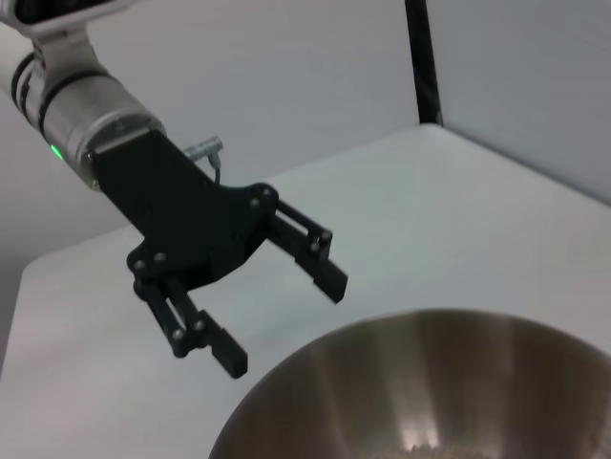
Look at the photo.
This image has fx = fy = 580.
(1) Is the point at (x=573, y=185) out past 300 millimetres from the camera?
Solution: Yes
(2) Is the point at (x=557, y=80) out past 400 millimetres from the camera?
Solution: Yes
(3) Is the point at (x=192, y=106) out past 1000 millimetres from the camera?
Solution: No
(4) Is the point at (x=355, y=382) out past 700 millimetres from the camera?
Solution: No
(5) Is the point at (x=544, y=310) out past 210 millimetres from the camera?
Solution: Yes
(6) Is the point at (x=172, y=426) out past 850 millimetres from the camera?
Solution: No
